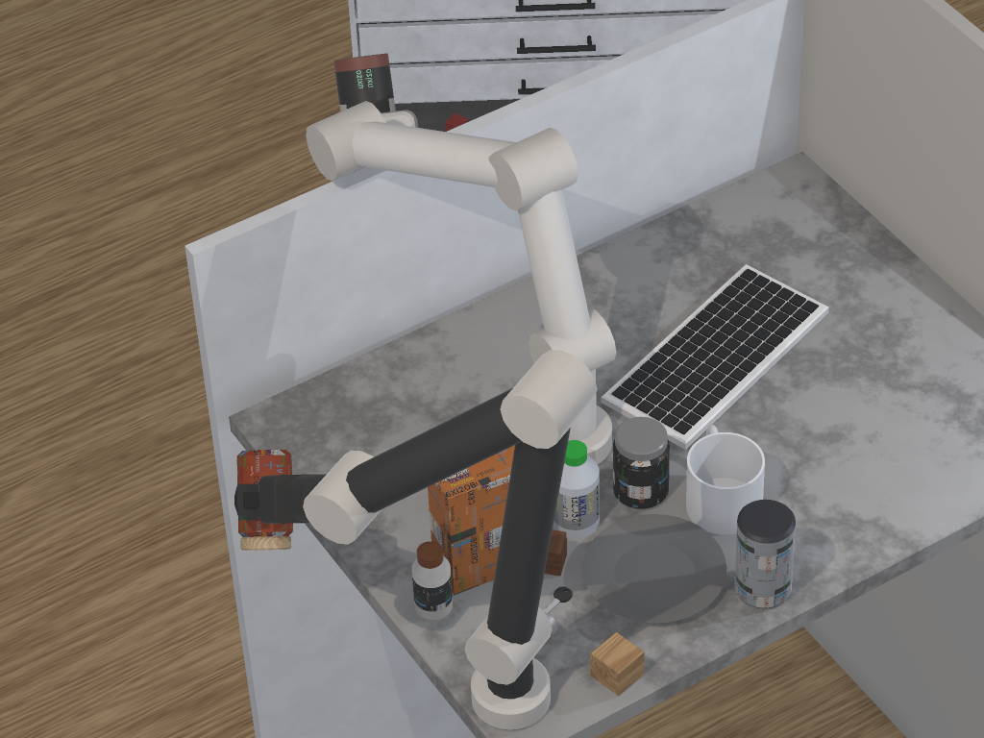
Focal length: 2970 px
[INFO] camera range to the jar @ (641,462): 3.48 m
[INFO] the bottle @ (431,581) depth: 3.38 m
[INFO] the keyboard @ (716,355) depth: 3.69 m
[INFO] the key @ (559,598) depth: 3.44 m
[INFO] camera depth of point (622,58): 3.72 m
